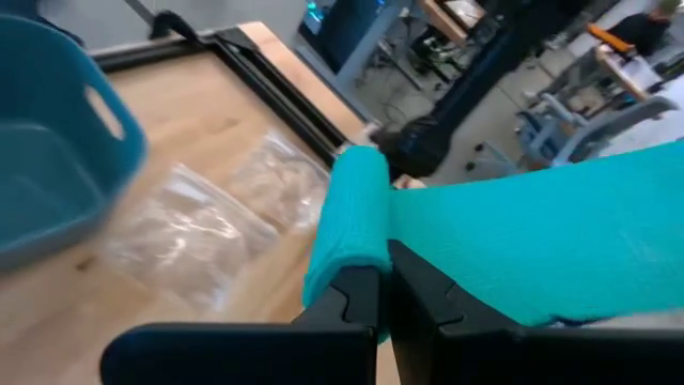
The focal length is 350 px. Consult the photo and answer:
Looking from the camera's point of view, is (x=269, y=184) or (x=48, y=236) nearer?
(x=48, y=236)

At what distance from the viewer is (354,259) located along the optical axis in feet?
0.276

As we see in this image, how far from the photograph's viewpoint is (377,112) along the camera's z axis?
2.392 m

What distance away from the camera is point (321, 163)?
594 millimetres

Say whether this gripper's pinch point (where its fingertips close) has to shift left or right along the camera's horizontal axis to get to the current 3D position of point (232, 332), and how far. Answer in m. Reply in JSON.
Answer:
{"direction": "left", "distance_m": 0.021}

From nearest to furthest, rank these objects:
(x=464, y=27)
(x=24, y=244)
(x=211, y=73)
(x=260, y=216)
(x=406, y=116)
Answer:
(x=24, y=244) → (x=260, y=216) → (x=211, y=73) → (x=464, y=27) → (x=406, y=116)

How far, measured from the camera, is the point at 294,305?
43.3 centimetres

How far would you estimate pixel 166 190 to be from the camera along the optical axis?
419 millimetres

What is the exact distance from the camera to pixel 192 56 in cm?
56.3

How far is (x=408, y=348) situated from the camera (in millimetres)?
74

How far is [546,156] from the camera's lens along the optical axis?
2.526 meters

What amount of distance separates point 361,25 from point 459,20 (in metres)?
0.573

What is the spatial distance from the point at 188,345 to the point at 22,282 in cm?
38.2

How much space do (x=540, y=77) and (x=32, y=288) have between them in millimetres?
4164

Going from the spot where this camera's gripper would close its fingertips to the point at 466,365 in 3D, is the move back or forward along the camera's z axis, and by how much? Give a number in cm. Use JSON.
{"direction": "back", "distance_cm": 6.3}

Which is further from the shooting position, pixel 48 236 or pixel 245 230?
pixel 245 230

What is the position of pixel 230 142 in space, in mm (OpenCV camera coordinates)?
(-170, -79, 518)

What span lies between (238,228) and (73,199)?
174mm

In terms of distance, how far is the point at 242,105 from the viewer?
57.2 centimetres

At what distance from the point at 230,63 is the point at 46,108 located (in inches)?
11.67

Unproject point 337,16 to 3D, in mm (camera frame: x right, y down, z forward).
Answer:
(-44, -1143, 2203)

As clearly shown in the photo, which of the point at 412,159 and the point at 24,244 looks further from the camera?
the point at 412,159

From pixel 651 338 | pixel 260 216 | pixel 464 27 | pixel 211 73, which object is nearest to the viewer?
pixel 651 338

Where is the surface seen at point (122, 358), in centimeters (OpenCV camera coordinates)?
(-2.3, 1.7, 3.5)

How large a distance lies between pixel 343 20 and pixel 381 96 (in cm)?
59.0

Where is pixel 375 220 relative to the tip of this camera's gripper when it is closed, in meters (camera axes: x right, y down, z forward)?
(-0.001, -0.012, -0.010)

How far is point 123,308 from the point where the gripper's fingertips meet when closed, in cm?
32.9
